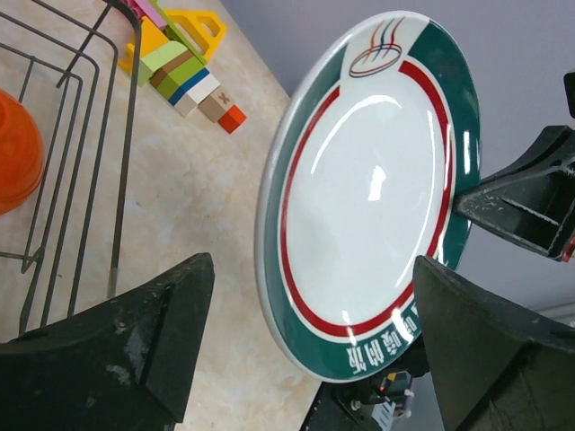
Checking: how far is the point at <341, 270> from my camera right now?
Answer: Approximately 21.9cm.
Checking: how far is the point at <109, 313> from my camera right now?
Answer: Approximately 9.0cm.
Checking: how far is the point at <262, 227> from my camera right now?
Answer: Approximately 14.9cm.
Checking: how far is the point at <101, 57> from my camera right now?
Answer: Approximately 44.9cm.
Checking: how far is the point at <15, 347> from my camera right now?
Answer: Approximately 6.4cm.
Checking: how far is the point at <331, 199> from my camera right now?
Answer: Approximately 20.4cm.
